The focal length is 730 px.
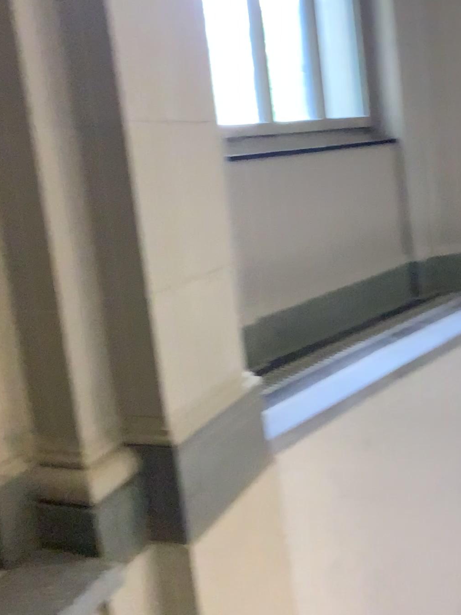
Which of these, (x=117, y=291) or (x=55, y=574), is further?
(x=117, y=291)

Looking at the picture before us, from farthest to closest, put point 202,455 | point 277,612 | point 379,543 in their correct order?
point 379,543, point 277,612, point 202,455

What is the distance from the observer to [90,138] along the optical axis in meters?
2.10

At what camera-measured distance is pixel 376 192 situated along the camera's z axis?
480 centimetres

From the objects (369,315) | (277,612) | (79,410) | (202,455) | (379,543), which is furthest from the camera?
(369,315)

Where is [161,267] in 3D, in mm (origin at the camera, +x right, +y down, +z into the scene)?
(-212, -123, 2241)

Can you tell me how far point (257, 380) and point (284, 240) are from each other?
1312 millimetres

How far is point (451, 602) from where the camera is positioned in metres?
4.16

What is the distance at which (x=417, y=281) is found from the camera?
4.91m

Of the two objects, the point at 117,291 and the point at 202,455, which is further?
the point at 202,455

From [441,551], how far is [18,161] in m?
3.17

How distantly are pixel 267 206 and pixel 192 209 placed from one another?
62.9 inches

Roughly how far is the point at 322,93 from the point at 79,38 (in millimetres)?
2697

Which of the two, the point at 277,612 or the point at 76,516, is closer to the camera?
the point at 76,516

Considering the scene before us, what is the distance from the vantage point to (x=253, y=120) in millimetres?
3984

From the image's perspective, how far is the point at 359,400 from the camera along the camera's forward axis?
3320mm

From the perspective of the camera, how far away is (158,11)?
7.36 ft

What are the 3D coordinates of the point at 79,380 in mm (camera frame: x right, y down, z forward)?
(-439, 211, 2140)

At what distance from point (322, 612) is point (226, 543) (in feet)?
3.08

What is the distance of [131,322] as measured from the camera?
2183 mm

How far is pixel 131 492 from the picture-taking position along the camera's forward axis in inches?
87.8

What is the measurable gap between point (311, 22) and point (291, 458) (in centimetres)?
277

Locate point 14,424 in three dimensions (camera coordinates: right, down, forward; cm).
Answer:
(-64, 34, 218)
